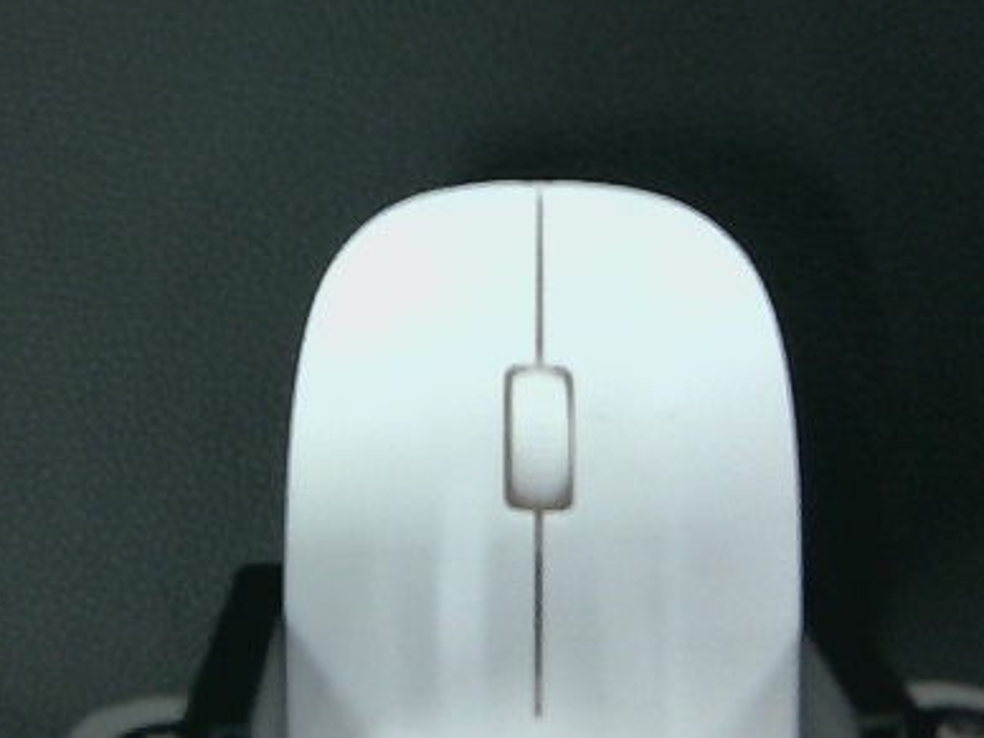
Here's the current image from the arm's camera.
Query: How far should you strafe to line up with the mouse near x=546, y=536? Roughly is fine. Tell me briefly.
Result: For the mouse near x=546, y=536: 1 millimetre to the right.
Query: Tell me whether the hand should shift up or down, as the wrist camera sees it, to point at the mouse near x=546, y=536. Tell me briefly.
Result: In the picture, up.
